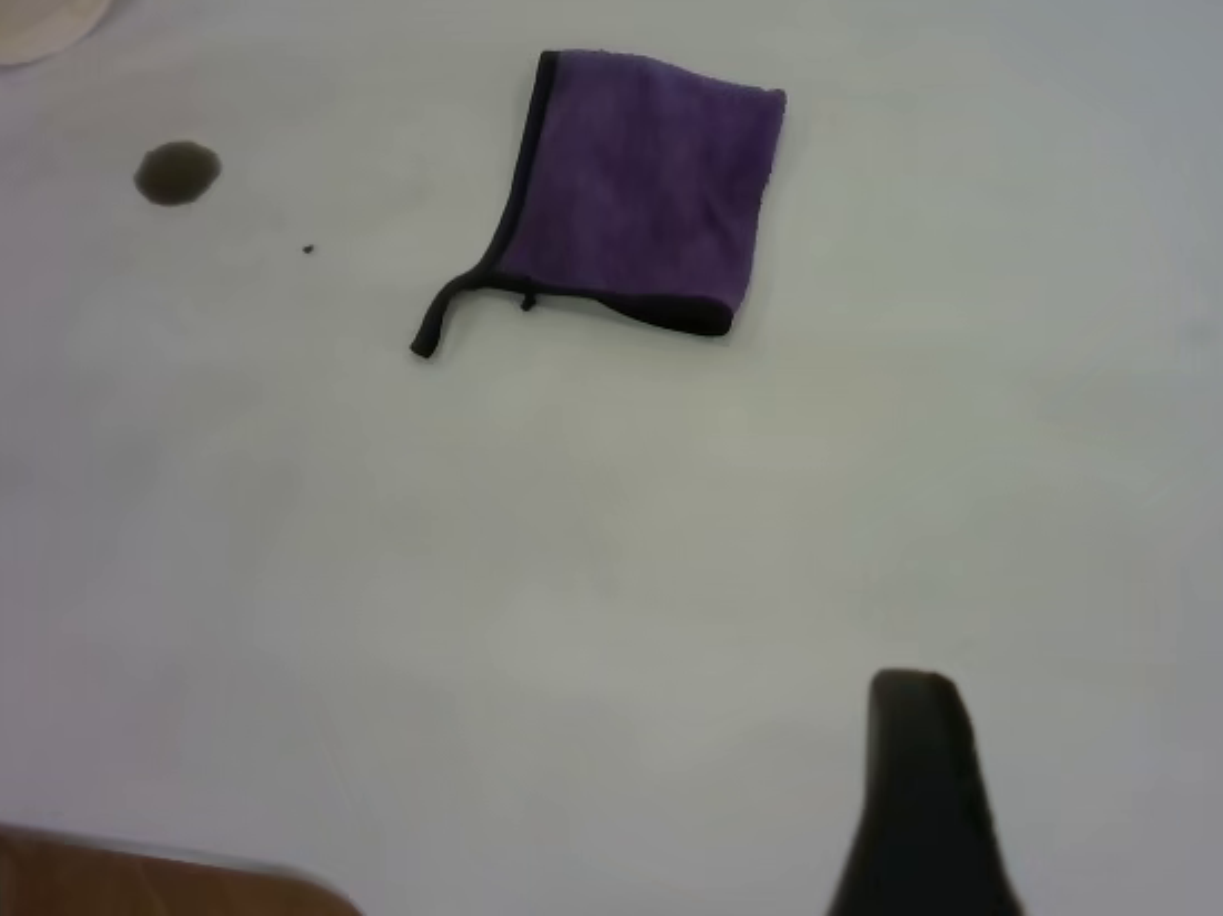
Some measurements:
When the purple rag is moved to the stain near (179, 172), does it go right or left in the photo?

left

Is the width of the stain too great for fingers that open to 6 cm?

no

